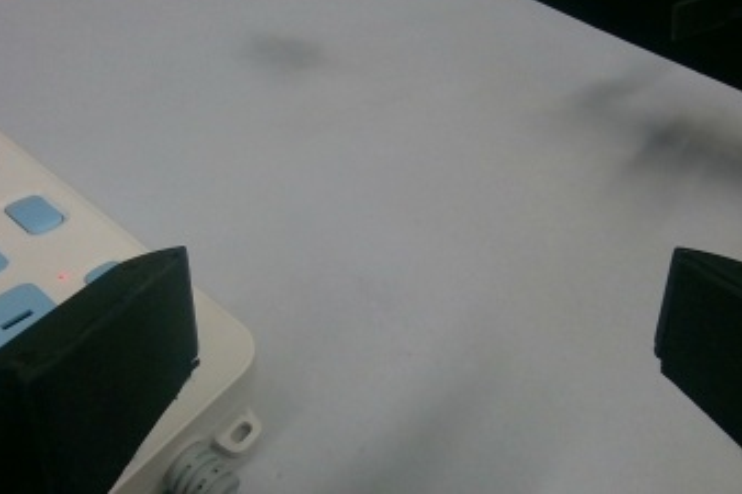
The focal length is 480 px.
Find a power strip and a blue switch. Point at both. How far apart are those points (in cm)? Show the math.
Power strip: at (18, 242), depth ≈ 15.2 cm
Blue switch: at (31, 211), depth ≈ 16.2 cm
Offset across the image ≈ 1.1 cm
Depth offset = 16.2 - 15.2 = 1.0 cm
Total distance = sqrt(offset across the image^2 + depth offset^2) = sqrt(1.1^2 + 1.0^2) = 1.5 cm
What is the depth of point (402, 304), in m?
0.204
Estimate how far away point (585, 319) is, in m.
0.219
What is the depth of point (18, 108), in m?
0.238
